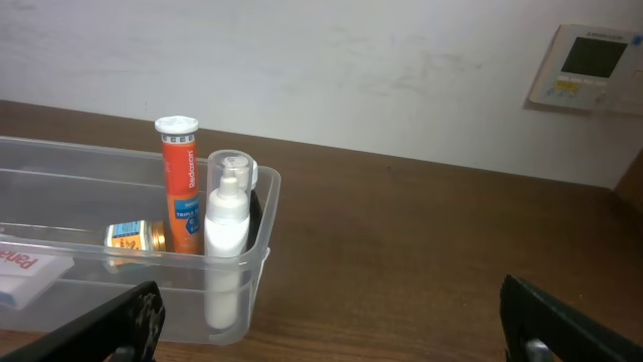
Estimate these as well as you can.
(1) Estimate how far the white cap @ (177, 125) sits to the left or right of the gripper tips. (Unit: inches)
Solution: left: 4.7 inches
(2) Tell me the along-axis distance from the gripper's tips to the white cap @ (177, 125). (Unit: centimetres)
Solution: about 19.2 centimetres
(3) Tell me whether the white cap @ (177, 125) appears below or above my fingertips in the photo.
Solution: above
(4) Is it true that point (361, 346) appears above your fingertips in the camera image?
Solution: no
